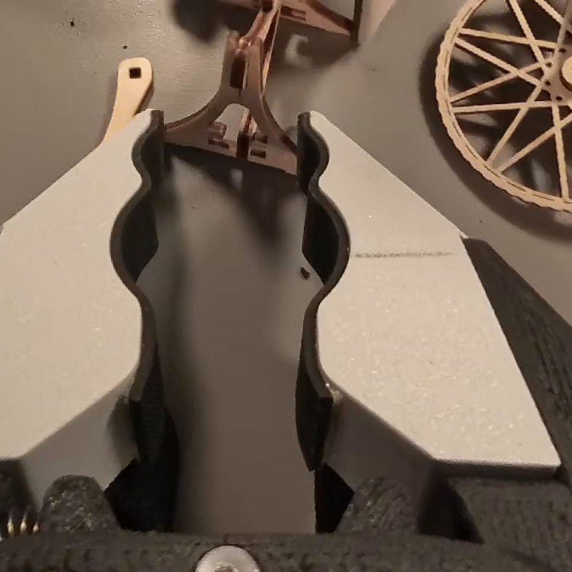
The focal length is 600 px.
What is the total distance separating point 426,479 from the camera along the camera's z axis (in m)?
0.070

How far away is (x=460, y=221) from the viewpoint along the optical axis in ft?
0.493

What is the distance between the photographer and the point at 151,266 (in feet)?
0.480

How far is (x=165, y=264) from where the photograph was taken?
5.77 inches

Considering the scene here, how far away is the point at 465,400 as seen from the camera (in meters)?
0.076

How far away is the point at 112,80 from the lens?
0.151 metres

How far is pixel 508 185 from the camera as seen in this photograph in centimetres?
14.7

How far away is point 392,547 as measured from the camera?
0.059m
